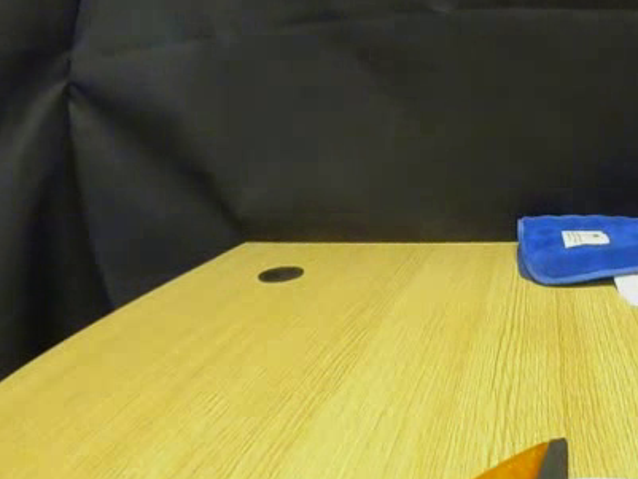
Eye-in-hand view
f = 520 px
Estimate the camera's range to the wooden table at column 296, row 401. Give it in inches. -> 13.8
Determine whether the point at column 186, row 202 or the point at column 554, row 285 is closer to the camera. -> point at column 554, row 285
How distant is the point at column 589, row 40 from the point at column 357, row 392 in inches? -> 19.3
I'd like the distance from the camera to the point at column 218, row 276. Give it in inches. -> 26.4
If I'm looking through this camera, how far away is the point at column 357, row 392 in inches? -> 13.9
